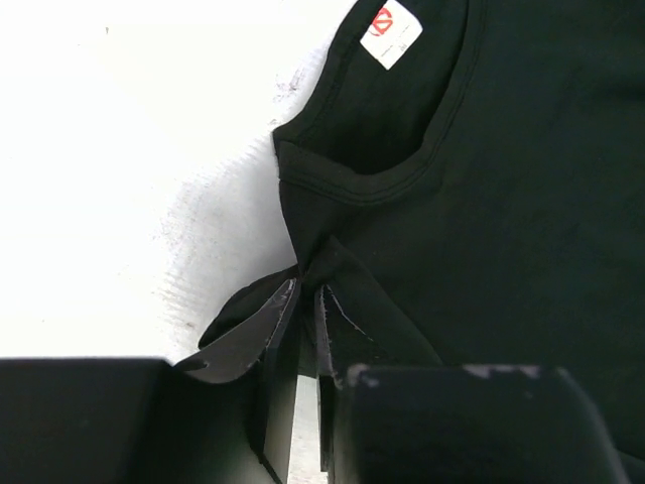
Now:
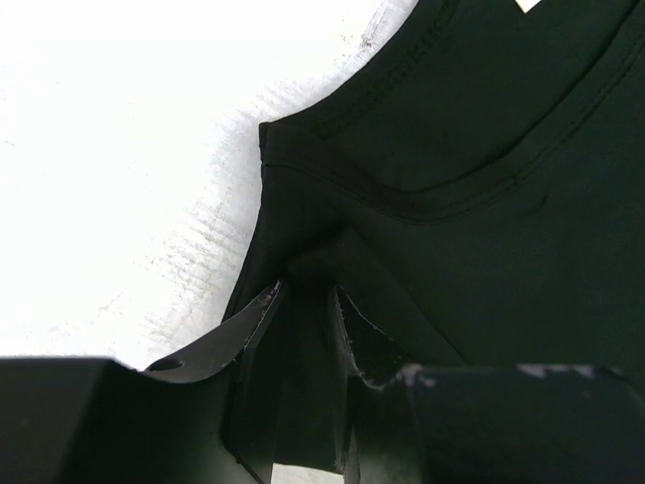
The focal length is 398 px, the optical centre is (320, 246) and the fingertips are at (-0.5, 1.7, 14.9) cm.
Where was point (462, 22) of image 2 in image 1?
[351, 74]
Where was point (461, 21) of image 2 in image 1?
[351, 74]
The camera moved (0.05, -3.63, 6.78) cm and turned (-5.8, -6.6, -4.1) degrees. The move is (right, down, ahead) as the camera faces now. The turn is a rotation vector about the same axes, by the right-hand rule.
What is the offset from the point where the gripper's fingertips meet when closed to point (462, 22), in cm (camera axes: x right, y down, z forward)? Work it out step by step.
Match in image 1: (351, 74)
Lens distortion: small
With the camera's turn undone = (351, 74) rotated by (5.8, 6.6, 4.1) degrees = (415, 25)
Parallax in x = 415 − 462 = -47 px
Pixels from centre = 415 − 320 = 95 px
Depth = (focal length × move right − pixels from centre × move ahead) / parallax = (398 × 0.05 − 95 × 6.78) / (-47) = (19.9 − 644.1) / (-47) = -624.2 / (-47) = 13.3 cm
Right of the camera = (x − centre x) × depth / focal length = (462 − 320) × 13.3 / 398 = 4.7 cm
Down from the camera = (y − centre y) × depth / focal length = (22 − 246) × 13.3 / 398 = -7.5 cm
Offset = (right, down, depth) − fingertips = (4.7, -7.5, 13.3) − (-0.5, 1.7, 14.9) = (5.2, -9.2, -1.6) cm
Is that point where the fingertips would close? no
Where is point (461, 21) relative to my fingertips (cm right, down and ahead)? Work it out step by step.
Match in image 1: (351, 74)
Lens distortion: small
With the camera's turn undone = (351, 74) rotated by (5.8, 6.6, 4.1) degrees = (415, 25)
Parallax in x = 415 − 461 = -46 px
Pixels from centre = 415 − 320 = 95 px
Depth = (focal length × move right − pixels from centre × move ahead) / parallax = (398 × 0.05 − 95 × 6.78) / (-46) = (19.9 − 644.1) / (-46) = -624.2 / (-46) = 13.6 cm
Right of the camera = (x − centre x) × depth / focal length = (461 − 320) × 13.6 / 398 = 4.8 cm
Down from the camera = (y − centre y) × depth / focal length = (21 − 246) × 13.6 / 398 = -7.7 cm
Offset = (right, down, depth) − fingertips = (4.8, -7.7, 13.6) − (-0.5, 1.7, 14.9) = (5.3, -9.4, -1.3) cm
Is that point where the fingertips would close? no
